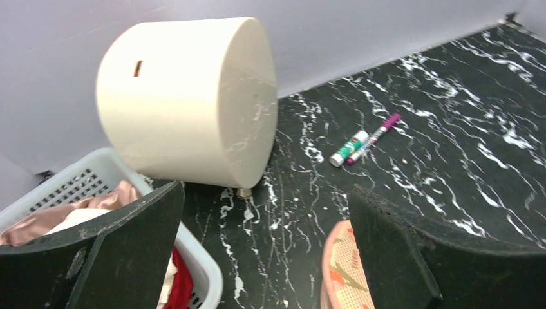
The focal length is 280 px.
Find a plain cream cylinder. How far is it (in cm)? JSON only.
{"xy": [187, 96], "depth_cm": 30.1}
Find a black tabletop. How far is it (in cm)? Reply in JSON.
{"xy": [451, 129], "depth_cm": 47.3}
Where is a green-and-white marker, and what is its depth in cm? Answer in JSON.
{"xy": [349, 148], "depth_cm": 46.8}
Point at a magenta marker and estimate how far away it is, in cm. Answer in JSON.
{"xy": [380, 129], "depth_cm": 49.3}
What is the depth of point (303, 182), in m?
0.463
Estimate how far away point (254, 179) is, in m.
0.430
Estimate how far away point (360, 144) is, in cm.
47.5
